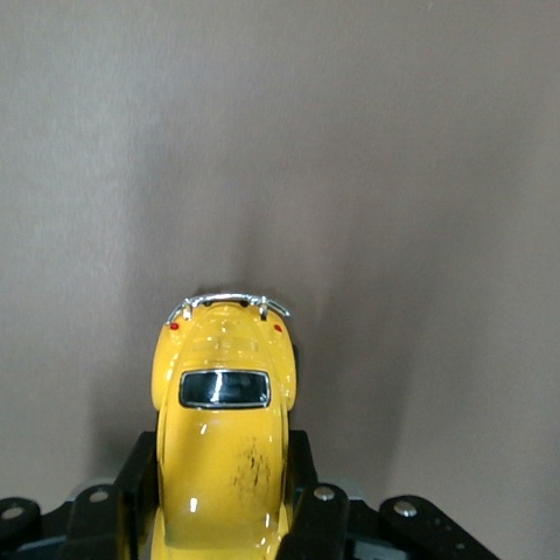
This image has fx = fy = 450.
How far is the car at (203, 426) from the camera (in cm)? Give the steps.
Physical span ≈ 3.7 cm
Edge pixels: (158, 426), (287, 426)
Span in pixels = 287 - 158 = 129 px
Distance from the camera = focal length * physical span / span in pixels = 450 * 3.7 / 129 = 12.9 cm
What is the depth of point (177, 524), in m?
0.122
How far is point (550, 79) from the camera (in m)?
0.150
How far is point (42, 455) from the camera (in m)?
0.156
